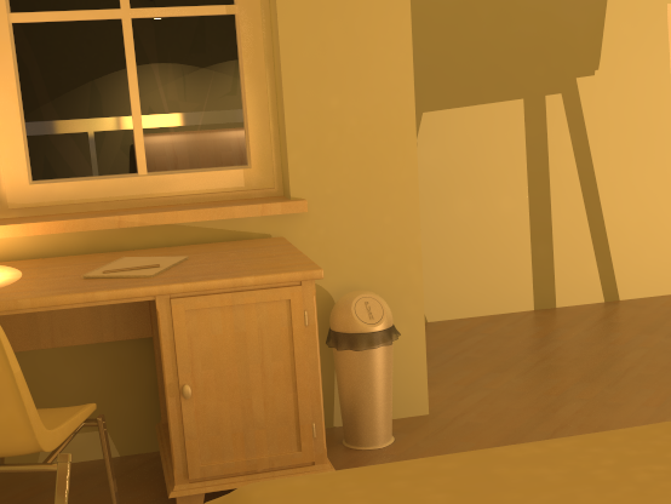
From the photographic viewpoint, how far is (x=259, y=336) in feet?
10.1

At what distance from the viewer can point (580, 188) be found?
5.47 m

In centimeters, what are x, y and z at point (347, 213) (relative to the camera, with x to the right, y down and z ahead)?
(4, -13, 378)

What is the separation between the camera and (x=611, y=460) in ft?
7.38

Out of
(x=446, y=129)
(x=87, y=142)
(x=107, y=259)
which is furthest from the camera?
(x=446, y=129)

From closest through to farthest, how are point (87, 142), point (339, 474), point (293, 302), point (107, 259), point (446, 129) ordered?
point (339, 474)
point (293, 302)
point (107, 259)
point (87, 142)
point (446, 129)

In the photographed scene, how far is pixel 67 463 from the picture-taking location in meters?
2.60

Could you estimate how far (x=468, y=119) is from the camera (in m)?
5.28

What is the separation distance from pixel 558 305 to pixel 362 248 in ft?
6.74

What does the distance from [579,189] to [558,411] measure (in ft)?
6.12

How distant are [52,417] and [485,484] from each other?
1.23 meters

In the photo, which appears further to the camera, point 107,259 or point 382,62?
point 382,62

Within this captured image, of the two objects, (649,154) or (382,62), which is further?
(649,154)

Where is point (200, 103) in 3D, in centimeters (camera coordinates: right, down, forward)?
(-46, -51, 377)

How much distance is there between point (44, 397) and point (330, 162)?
1.25m

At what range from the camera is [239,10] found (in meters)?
3.72

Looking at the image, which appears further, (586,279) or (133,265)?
(586,279)

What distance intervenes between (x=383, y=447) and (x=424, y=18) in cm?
235

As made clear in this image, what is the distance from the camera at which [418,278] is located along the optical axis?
387cm

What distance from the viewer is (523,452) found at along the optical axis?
2.33 m

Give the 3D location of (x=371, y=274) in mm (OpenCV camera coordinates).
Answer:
(128, 81, 3831)

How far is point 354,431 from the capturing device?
3639mm

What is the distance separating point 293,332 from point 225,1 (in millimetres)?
1285
